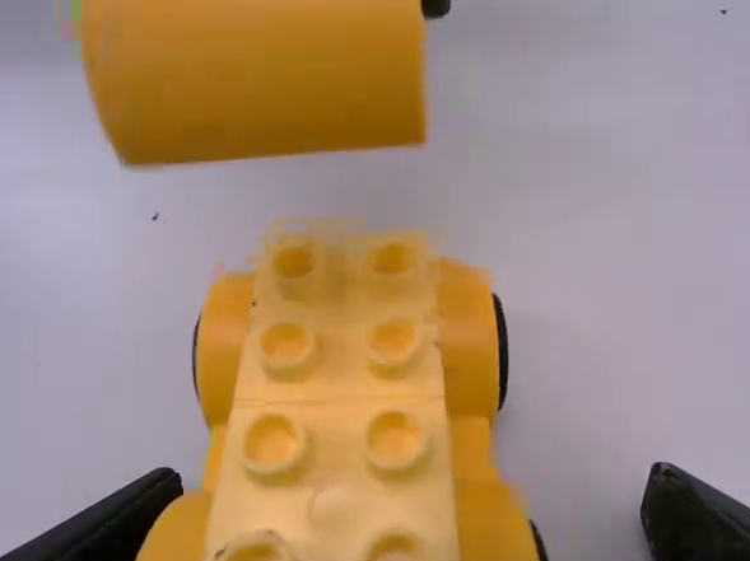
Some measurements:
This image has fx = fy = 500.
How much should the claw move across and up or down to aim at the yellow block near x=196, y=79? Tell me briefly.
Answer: It needs 21 mm left and 72 mm up.
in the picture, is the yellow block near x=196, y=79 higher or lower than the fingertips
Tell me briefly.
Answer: The yellow block near x=196, y=79 is higher in the picture.
